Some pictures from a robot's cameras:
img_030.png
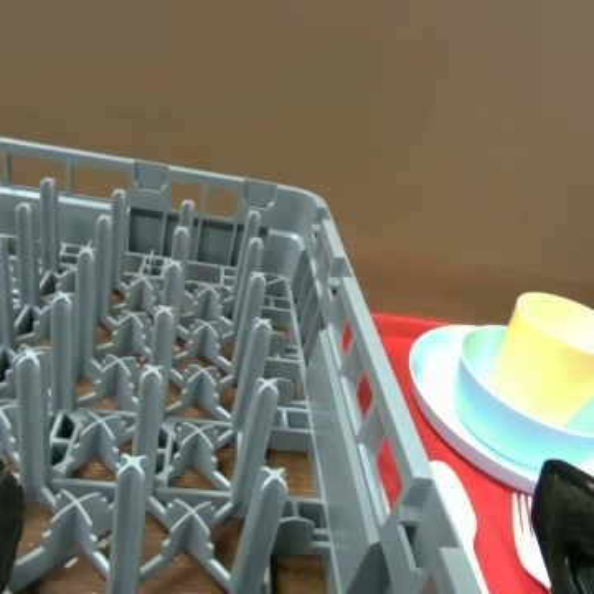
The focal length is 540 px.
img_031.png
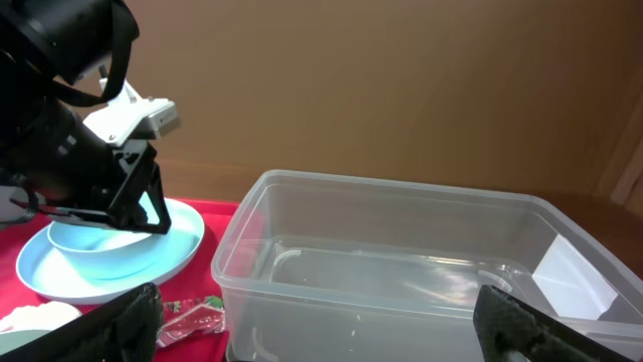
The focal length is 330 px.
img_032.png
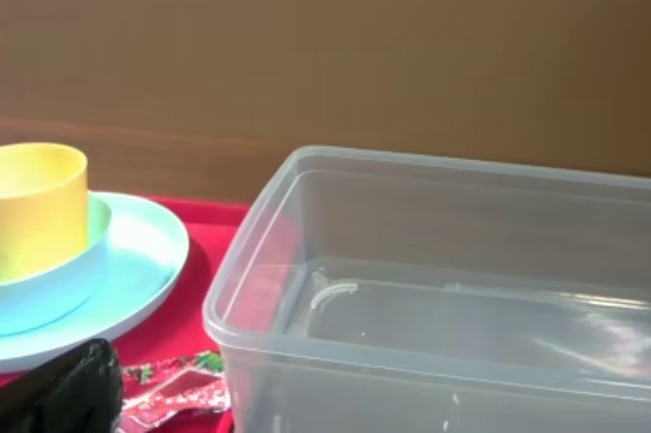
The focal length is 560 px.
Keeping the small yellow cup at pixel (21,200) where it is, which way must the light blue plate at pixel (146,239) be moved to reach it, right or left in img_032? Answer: Left.
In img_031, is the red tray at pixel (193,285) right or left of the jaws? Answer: Left.
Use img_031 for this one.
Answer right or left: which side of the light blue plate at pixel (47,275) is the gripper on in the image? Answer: Right.
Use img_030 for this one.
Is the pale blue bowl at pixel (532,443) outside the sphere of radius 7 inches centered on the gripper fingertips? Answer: Yep.
